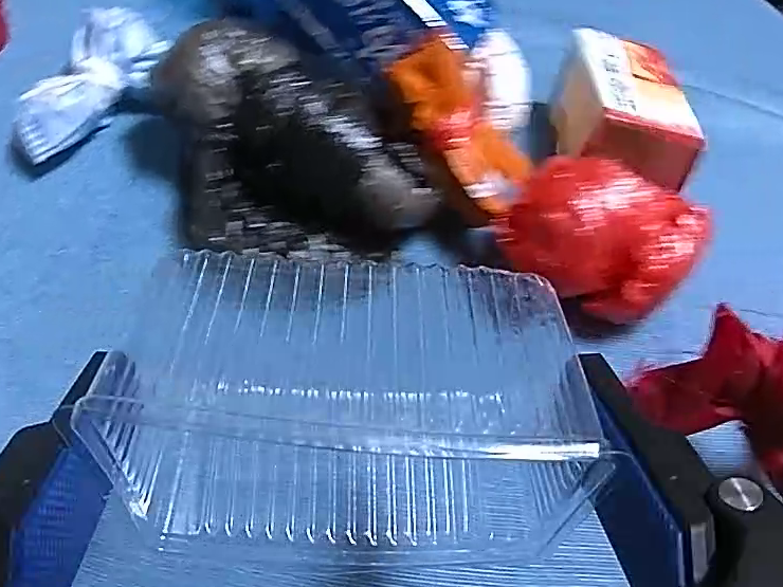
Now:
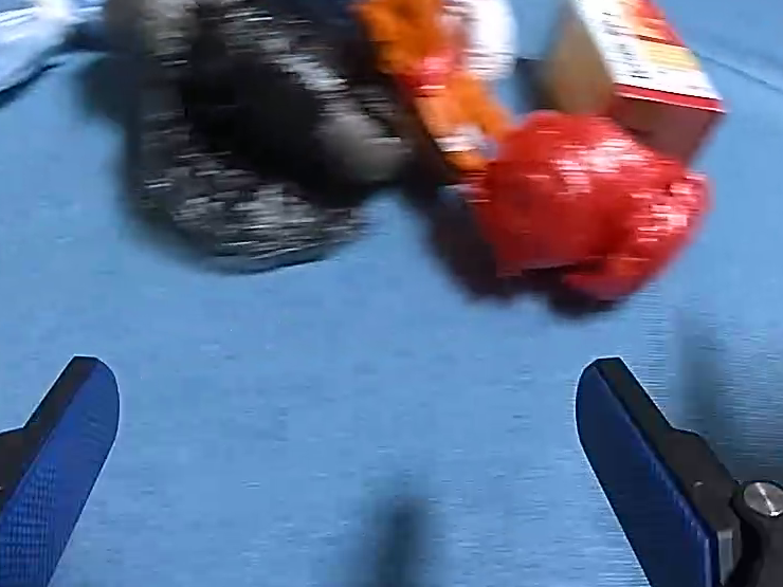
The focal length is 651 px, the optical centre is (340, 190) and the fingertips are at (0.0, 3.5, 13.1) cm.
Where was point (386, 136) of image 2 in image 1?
[419, 188]
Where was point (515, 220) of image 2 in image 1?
[538, 256]
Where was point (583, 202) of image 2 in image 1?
[598, 236]
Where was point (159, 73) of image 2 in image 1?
[211, 136]
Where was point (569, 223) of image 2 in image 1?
[587, 256]
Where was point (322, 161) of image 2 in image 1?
[362, 212]
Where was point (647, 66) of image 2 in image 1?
[639, 101]
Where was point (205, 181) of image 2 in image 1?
[256, 233]
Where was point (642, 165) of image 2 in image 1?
[651, 200]
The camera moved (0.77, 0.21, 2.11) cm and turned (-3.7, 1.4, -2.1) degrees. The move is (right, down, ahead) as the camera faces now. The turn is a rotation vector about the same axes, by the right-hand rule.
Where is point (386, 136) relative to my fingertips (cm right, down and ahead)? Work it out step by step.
Same point in image 1: (419, 188)
Lens distortion: small
With the camera's turn undone = (419, 188) rotated by (3.7, -1.4, 2.1) degrees = (404, 149)
Parallax in x = 404 - 386 = 18 px
Pixels from centre = 404 - 340 = 64 px
Depth = (focal length · move right - pixels from centre · move ahead) / parallax = (651 · 0.77 - 64 · 2.11) / 18 = (501.27 - 135.04) / 18 = 366.23 / 18 = 20.3 cm
Right of the camera = (x - centre x) · depth / focal length = (386 - 340) · 20.3 / 651 = 1.4 cm
Down from the camera = (y - centre y) · depth / focal length = (136 - 190) · 20.3 / 651 = -1.7 cm
From the fingertips = (right, down, depth) - fingertips = (1.4, -1.7, 20.3) - (0.0, 3.5, 13.1) = (1.4, -5.2, 7.2) cm
Is that point where the fingertips would close? no
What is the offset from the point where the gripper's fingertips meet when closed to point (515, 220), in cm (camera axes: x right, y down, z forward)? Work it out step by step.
Same point in image 1: (538, 256)
Lens distortion: small
With the camera's turn undone = (538, 256) rotated by (3.7, -1.4, 2.1) degrees = (518, 220)
Parallax in x = 518 - 515 = 3 px, too small to triangulate
Depth by eye ≈ 18.5 cm
Right of the camera = (x - centre x) · depth / focal length = (515 - 340) · 18.5 / 651 = 5.0 cm
Down from the camera = (y - centre y) · depth / focal length = (220 - 190) · 18.5 / 651 = 0.9 cm
From the fingertips = (right, down, depth) - fingertips = (5.0, 0.9, 18.5) - (0.0, 3.5, 13.1) = (5.0, -2.6, 5.4) cm
Is that point where the fingertips would close? no
